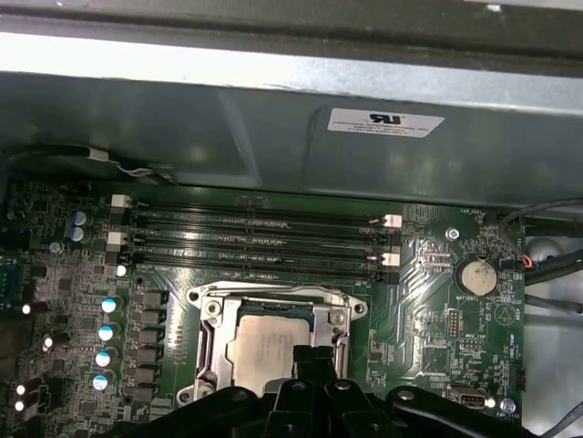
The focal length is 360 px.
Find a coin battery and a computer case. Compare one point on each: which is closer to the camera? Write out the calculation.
Coin battery: at (475, 276), depth ~ 20.2 cm
Computer case: at (274, 128), depth ~ 11.2 cm
Comparison: 11.2 < 20.2
Answer: computer case
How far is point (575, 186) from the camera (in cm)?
15.4
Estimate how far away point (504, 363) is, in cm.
20.4
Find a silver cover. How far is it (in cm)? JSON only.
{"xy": [205, 338], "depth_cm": 19.8}
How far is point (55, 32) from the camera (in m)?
0.062
